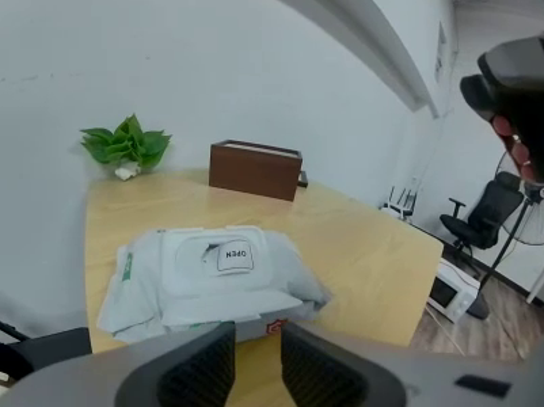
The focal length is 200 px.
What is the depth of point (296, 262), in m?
0.21
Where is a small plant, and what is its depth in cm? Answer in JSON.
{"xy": [130, 148], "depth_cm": 40.3}
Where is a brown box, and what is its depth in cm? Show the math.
Location: (251, 168)
Edges: (211, 160), (297, 176)
Apparent size = √((297 - 211)² + (176 - 160)²) = 87 px
Real size ≈ 19.7 cm
Depth = focal length × real size / apparent size = 200 × 19.7 / 87 = 45.3 cm
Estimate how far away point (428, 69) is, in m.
1.10
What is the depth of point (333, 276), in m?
0.26
